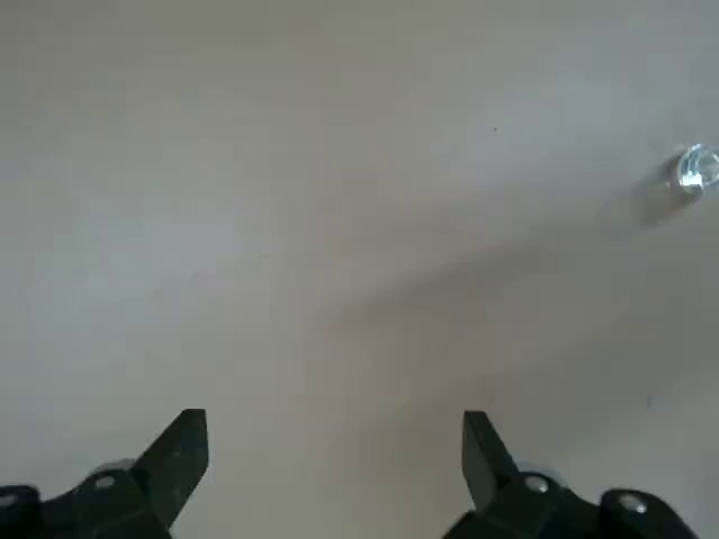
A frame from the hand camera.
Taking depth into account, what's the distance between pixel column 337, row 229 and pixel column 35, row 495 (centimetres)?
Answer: 41.0 cm
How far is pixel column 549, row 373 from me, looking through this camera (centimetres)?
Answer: 53.9 cm
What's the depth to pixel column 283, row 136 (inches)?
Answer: 18.9 in
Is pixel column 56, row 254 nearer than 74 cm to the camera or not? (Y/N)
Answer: Y
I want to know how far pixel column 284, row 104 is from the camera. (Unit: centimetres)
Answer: 47.7 cm
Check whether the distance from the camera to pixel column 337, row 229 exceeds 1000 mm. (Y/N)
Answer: N
